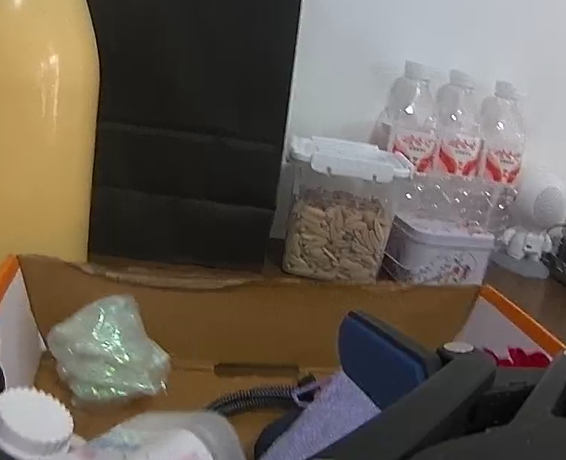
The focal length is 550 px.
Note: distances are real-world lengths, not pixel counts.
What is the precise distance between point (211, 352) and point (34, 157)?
18.2cm

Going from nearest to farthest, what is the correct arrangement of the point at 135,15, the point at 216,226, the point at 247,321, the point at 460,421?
the point at 460,421, the point at 247,321, the point at 135,15, the point at 216,226

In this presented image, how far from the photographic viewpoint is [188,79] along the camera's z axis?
0.487m

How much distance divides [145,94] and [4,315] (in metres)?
0.286

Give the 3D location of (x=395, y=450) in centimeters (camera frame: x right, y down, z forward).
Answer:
(1.7, 3.0, 7.2)

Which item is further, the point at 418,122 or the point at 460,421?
the point at 418,122

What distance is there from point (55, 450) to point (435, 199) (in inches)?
20.10

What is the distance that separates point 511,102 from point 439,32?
0.124 meters

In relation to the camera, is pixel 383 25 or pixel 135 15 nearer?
pixel 135 15

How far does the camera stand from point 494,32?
634 millimetres

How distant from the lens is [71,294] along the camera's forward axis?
31.8 centimetres

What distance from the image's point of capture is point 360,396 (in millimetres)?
266

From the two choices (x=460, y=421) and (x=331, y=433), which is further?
(x=331, y=433)

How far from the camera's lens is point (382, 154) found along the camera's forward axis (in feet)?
1.842

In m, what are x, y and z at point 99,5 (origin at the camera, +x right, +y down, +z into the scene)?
(-0.166, -0.209, 0.461)

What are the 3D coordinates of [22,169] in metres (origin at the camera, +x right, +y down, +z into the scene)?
(-0.180, -0.040, 0.350)

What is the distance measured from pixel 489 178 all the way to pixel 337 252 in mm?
235

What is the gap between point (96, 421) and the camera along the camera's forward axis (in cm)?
28.3

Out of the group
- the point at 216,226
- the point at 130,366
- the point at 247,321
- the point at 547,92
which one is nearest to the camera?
the point at 130,366

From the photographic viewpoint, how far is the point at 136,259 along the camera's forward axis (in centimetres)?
52.7

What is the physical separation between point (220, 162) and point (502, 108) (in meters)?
0.367

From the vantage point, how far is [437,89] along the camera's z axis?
63.5 centimetres

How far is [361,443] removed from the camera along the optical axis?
73mm
